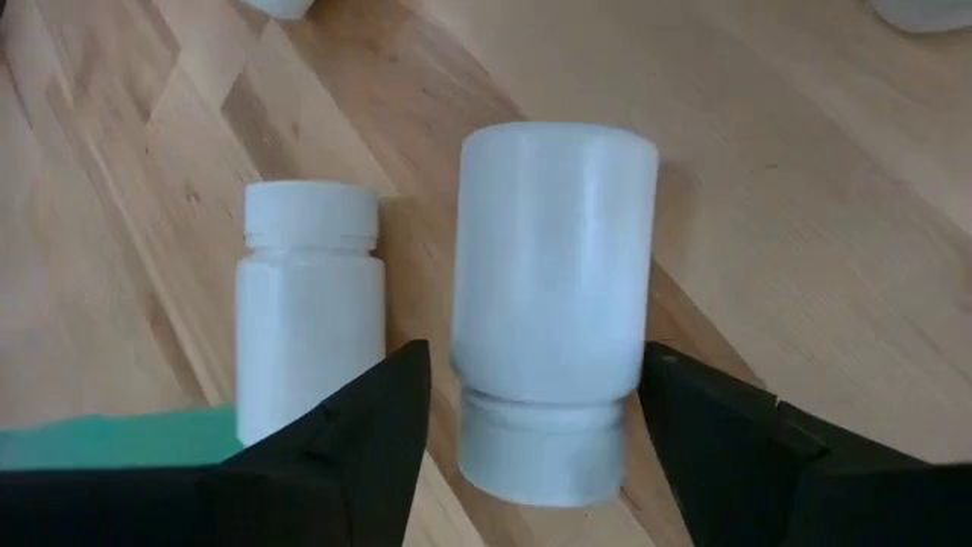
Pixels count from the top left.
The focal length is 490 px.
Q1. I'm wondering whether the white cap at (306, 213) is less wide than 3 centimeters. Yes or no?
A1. yes

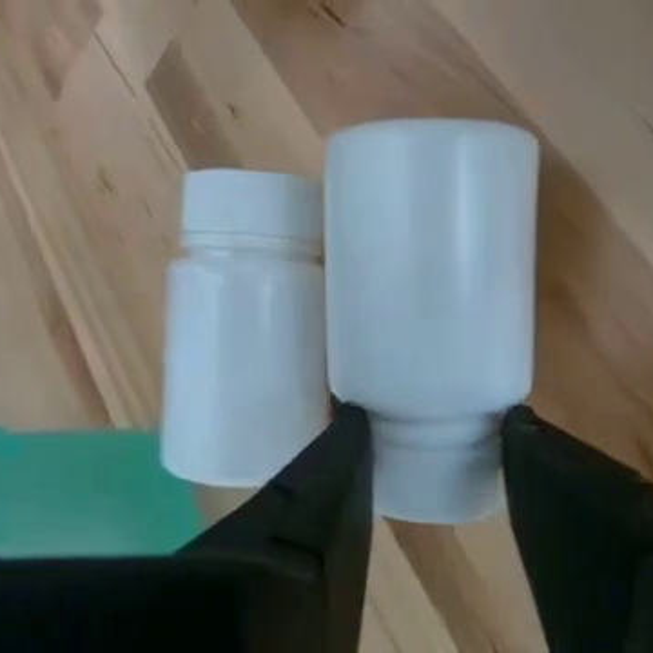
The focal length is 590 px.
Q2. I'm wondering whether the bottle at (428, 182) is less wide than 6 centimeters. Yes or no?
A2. yes

